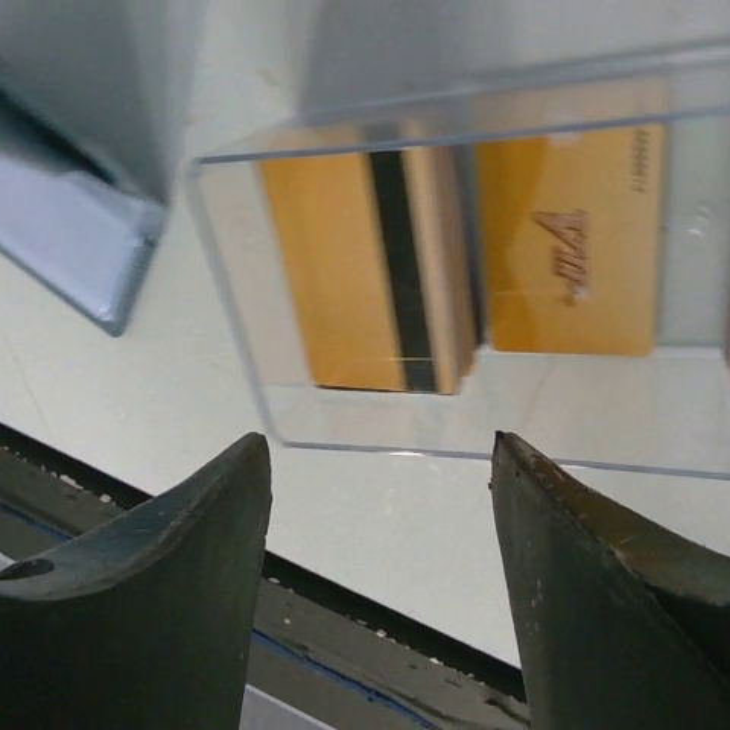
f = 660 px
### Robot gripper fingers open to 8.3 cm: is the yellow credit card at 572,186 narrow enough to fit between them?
Yes.

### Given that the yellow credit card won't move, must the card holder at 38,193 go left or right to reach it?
right

